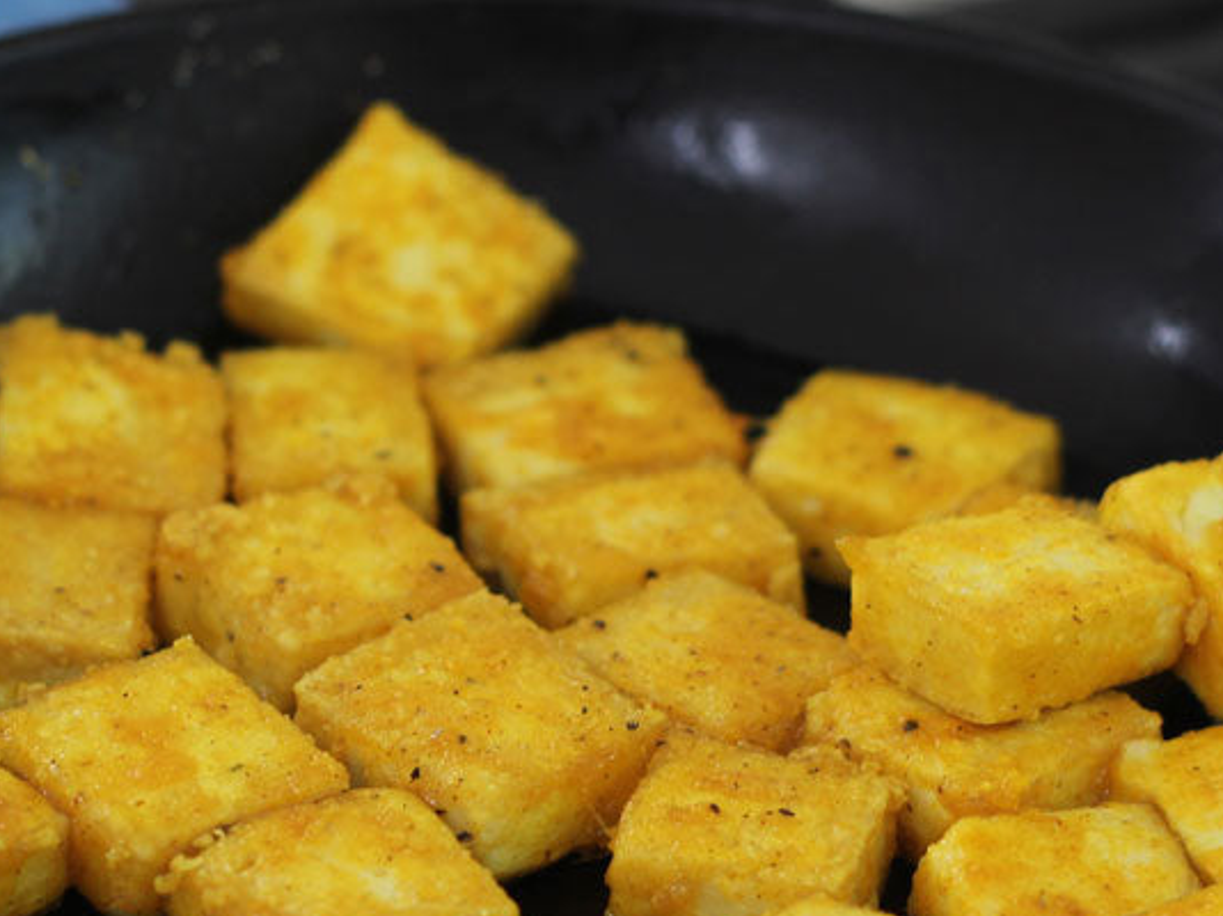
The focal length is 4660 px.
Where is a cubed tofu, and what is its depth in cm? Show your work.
Pixel: (486, 729)
Opposite edges: (314, 667), (633, 786)
Apparent span = sqrt((633 - 314)^2 + (786 - 667)^2) = 340 px
True span: about 4.0 cm
Distance from the camera = focal length * true span / apparent span = 4660 * 4.0 / 340 = 54.8 cm
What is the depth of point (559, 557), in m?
0.579
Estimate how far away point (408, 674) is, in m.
0.548
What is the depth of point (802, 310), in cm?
63.0
